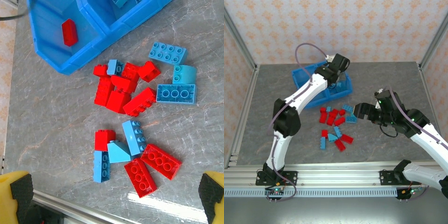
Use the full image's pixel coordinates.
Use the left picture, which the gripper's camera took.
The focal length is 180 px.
the outer blue brick at (167, 52) distance to camera: 13 in
the single red brick at (69, 31) depth estimate: 19 in
